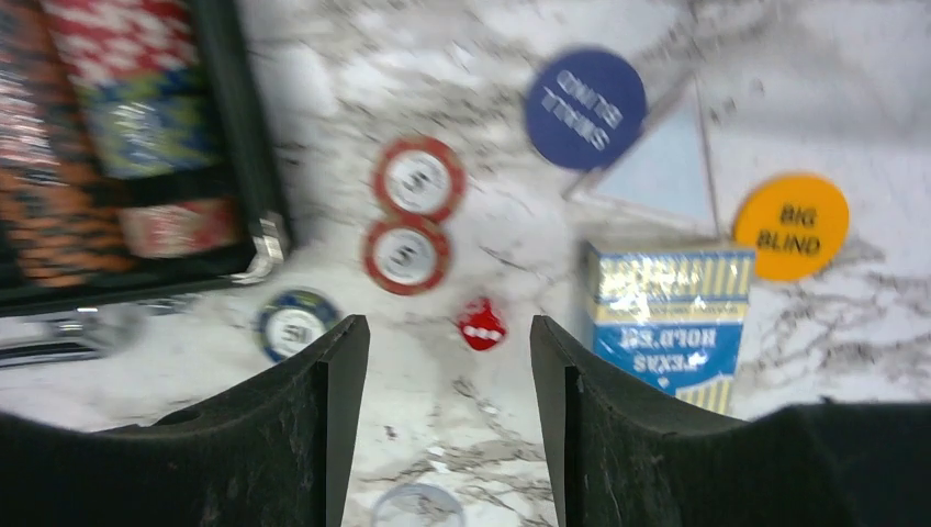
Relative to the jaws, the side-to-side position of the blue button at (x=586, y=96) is two inches right.
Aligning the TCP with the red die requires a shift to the right.
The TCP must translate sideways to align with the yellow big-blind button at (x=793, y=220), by six inches right.
